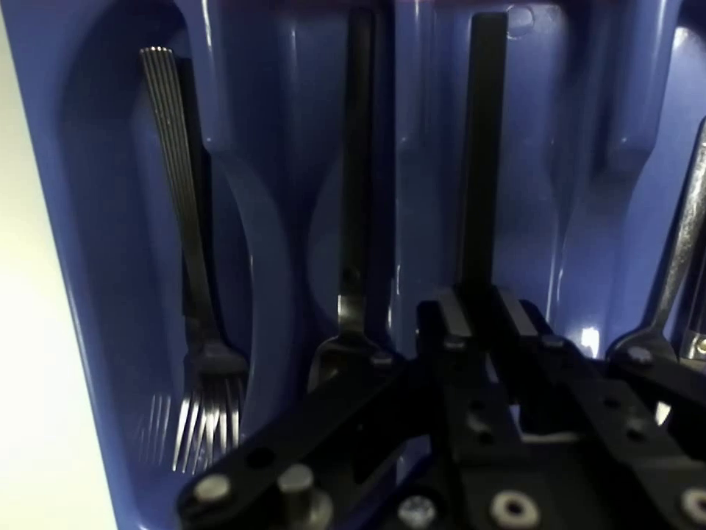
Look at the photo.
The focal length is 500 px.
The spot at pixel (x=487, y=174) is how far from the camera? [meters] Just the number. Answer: 0.158
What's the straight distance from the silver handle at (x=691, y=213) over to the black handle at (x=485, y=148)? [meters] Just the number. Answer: 0.102
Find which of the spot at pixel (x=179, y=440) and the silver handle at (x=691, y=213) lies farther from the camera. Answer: spot at pixel (x=179, y=440)
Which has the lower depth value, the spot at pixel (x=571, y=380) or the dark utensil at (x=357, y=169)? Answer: spot at pixel (x=571, y=380)
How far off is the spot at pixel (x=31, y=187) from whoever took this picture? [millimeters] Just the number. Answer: 254
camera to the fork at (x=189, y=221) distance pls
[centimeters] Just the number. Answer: 22.7
